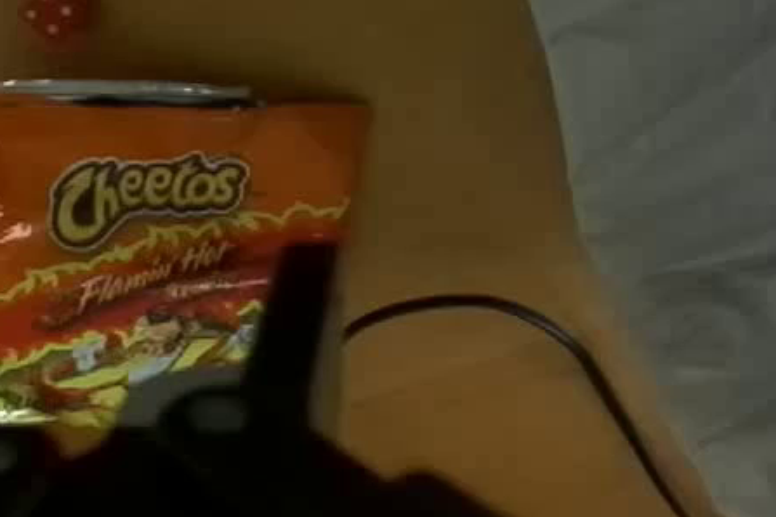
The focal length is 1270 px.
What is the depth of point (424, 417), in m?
0.44
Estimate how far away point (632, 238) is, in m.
0.39
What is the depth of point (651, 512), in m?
0.46
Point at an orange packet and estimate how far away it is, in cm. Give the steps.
Pixel: (146, 245)
Opposite edges: (148, 374), (162, 83)
Span in the image = sqrt((162 - 148)**2 + (374 - 83)**2) = 291 px
Physical span ~ 9.0 cm
Distance = focal length * physical span / span in the image = 1270 * 9.0 / 291 = 39.3 cm
